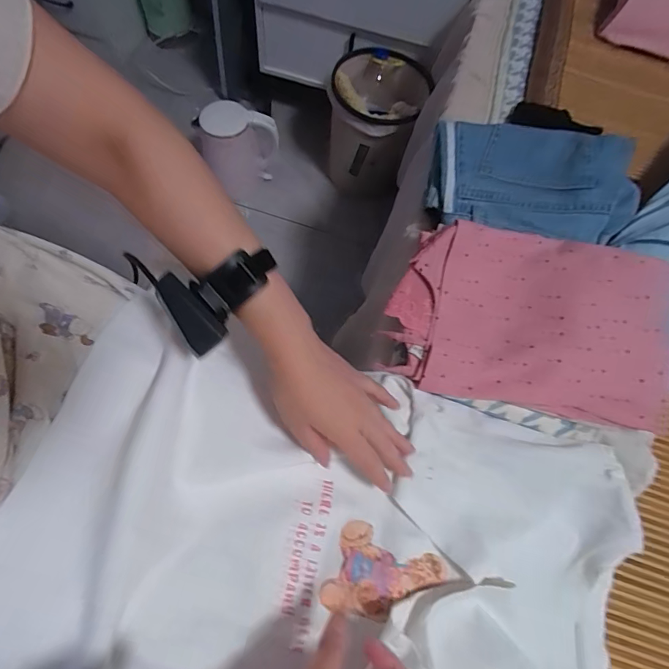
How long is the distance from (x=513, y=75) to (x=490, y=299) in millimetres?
468

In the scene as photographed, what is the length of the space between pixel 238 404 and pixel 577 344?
1.100ft

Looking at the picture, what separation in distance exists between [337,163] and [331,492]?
904 millimetres

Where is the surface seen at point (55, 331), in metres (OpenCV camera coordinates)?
(-0.258, -0.004, 0.373)

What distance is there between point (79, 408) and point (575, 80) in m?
0.874

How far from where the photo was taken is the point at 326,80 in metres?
1.062

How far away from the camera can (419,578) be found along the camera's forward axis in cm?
41.8

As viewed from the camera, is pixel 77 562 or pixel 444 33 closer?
pixel 77 562

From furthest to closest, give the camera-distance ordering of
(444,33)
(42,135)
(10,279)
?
(444,33)
(10,279)
(42,135)

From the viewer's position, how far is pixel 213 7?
1.130 meters

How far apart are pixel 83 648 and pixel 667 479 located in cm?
57.9

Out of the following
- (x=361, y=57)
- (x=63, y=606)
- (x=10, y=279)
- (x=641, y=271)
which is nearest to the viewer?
(x=63, y=606)

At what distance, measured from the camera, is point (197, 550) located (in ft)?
1.250

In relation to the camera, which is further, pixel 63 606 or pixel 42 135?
pixel 63 606

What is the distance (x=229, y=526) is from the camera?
1.294 ft

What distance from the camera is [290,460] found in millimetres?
419

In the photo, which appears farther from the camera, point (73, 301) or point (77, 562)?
point (73, 301)

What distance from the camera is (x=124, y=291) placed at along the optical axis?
1.414ft

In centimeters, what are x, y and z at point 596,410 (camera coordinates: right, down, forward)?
(25.4, 7.2, 43.4)

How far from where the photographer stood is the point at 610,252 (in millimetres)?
456

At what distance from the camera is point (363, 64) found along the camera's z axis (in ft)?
3.136

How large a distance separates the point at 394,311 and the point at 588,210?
269mm

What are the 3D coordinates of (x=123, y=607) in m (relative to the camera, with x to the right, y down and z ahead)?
(-0.170, 0.216, 0.348)
